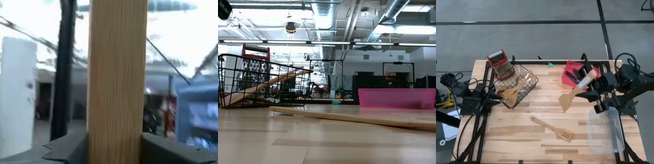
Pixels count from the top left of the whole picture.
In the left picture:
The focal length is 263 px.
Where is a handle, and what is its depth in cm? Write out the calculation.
Position in the image: (115, 97)
Opposite edges: (87, 95), (142, 97)
Size in the image = √((142 − 87)² + (97 − 95)²) = 55 px
Real size ≈ 2.1 cm
Distance from the camera = focal length × real size ÷ size in the image = 263 × 2.1 ÷ 55 = 10.0 cm
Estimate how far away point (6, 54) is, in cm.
421.3
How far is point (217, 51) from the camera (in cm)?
396.2
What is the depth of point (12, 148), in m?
4.19
